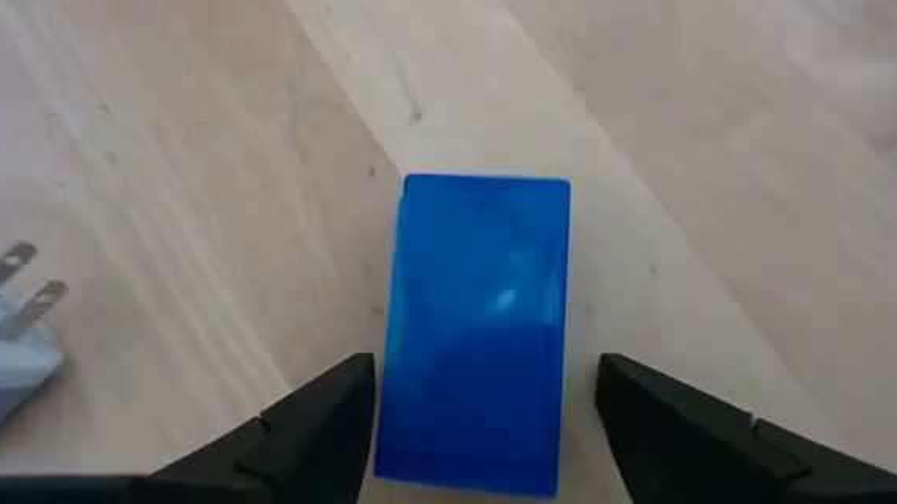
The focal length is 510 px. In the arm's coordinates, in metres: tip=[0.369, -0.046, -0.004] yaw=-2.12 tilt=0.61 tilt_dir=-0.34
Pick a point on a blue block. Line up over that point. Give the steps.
Blue block: at (471, 407)
Where the gripper would land: (488, 370)
Error right in the picture ≈ -0.002 m
Error up in the picture ≈ -0.007 m
Picture right, in the arm's axes = (cos(yaw), sin(yaw)) = (cos(-2.12), sin(-2.12)) = (-0.522, -0.853)
Picture up, in the arm's axes = (-sin(yaw), cos(yaw)) = (0.853, -0.522)
Move = error right × picture right + error up × picture up = -0.002 × (-0.522, -0.853) + (-0.007) × (0.853, -0.522) = (-0.005, 0.005) m
Goal = tip + move = (0.369, -0.046) + (-0.005, 0.005) = (0.364, -0.041) m
Length of the move = √((-0.005)² + 0.005²) = 0.007 m
Already lined up (within 0.02 m)? 0.007 < 0.02, so yes
